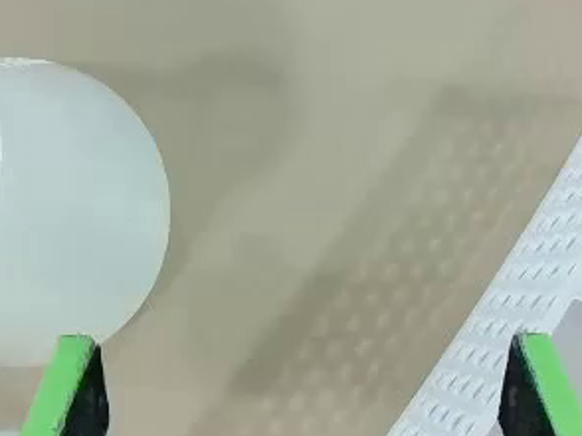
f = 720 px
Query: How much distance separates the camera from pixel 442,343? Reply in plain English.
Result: From where the picture was taken, pixel 442,343 is about 10.9 inches away.
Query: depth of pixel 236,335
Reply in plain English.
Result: As far as I can tell, pixel 236,335 is 10.3 inches from the camera.
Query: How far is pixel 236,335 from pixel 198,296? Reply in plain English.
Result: The vector from pixel 236,335 to pixel 198,296 has a length of 0.8 inches.
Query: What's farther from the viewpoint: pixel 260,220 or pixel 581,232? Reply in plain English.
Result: Seen from the camera, of pixel 260,220 and pixel 581,232 the further one is pixel 260,220.
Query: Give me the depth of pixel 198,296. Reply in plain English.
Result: Looking through the camera, pixel 198,296 is about 10.2 inches away.
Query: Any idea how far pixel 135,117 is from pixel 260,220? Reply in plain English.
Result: The segment joining pixel 135,117 and pixel 260,220 has a length of 2.3 inches.
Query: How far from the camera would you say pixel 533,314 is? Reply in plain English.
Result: Pixel 533,314 appears at a camera distance of 8.5 inches.
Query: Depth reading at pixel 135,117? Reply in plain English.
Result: Pixel 135,117 sits 10.1 inches from the camera.
